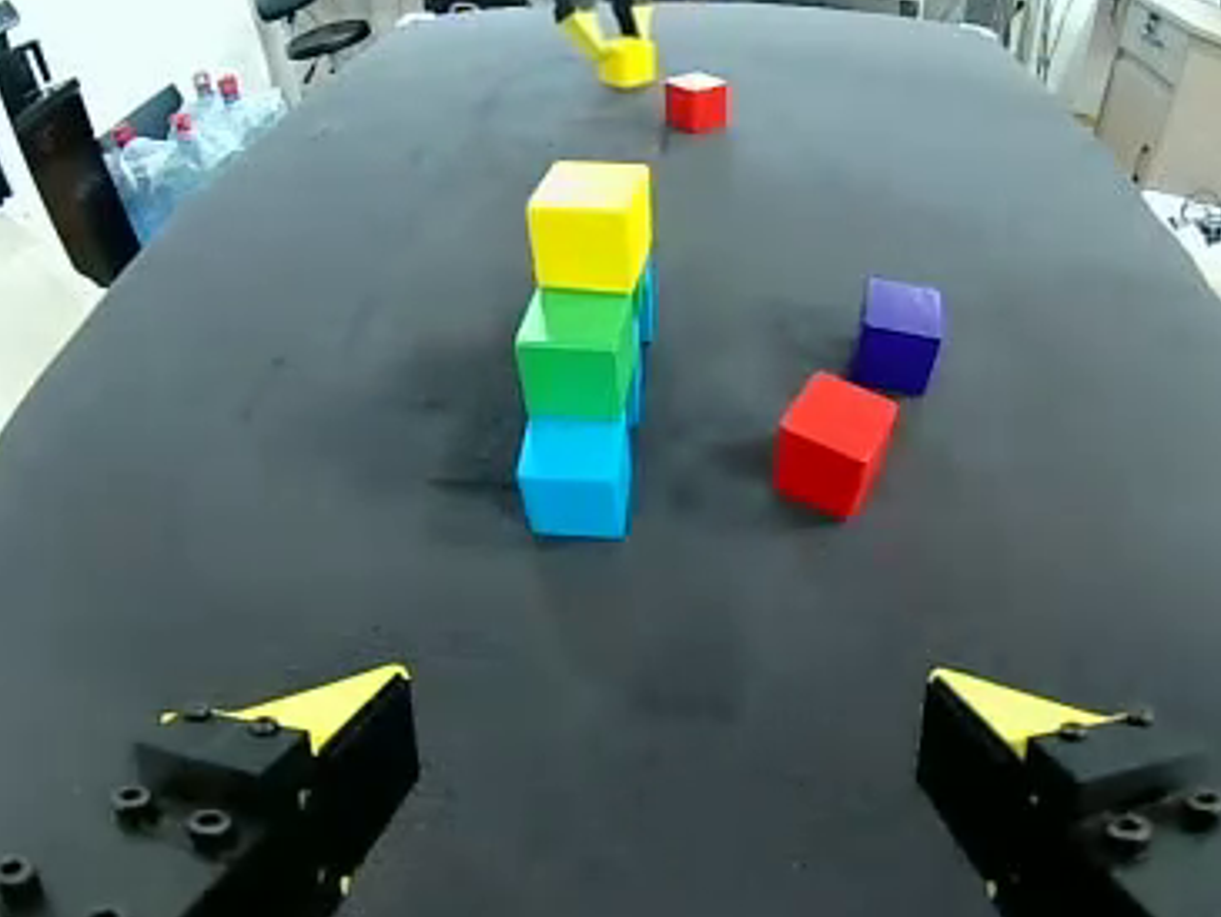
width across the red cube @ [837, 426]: 3.3 cm.
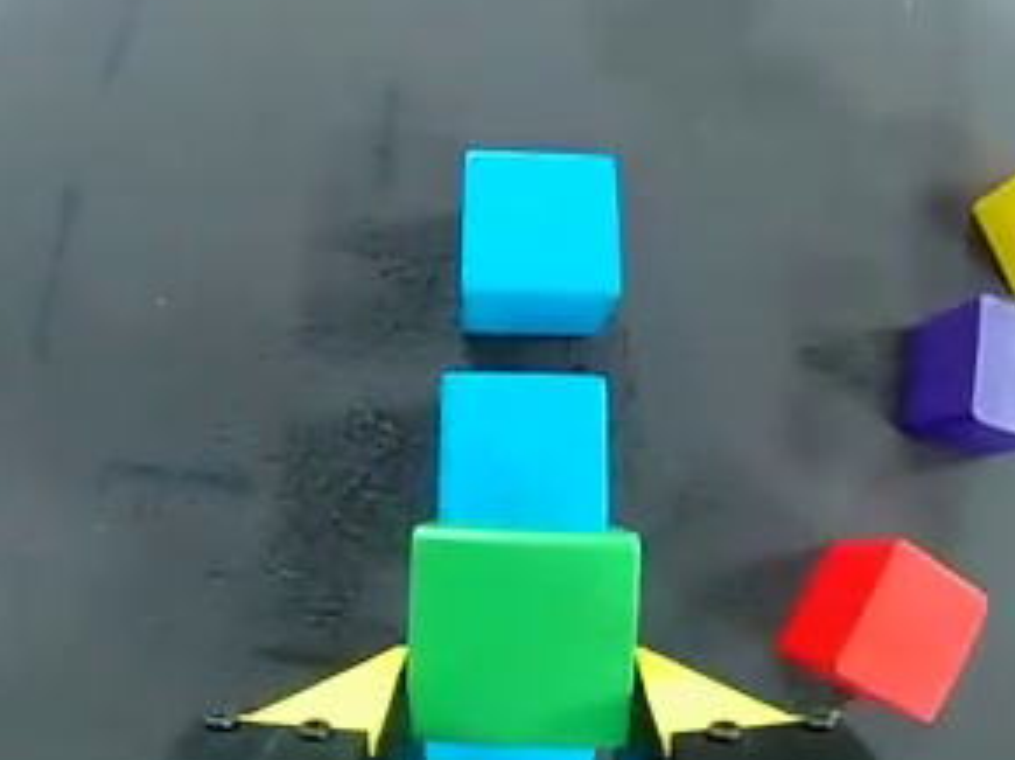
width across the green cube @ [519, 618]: 2.9 cm.
